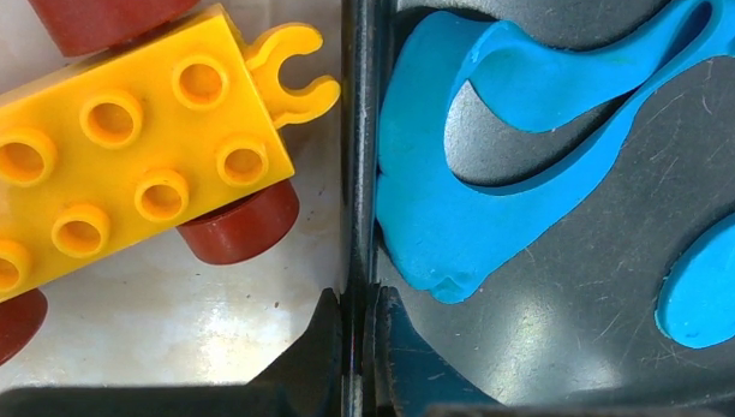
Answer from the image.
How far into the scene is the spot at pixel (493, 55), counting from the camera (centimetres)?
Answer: 12.6 centimetres
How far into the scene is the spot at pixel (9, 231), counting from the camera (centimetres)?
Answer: 9.1 centimetres
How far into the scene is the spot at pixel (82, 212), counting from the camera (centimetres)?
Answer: 9.0 centimetres
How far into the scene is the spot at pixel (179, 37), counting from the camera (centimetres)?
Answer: 8.5 centimetres
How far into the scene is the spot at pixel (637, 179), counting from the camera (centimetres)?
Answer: 16.4 centimetres
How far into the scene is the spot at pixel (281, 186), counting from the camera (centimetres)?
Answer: 10.8 centimetres
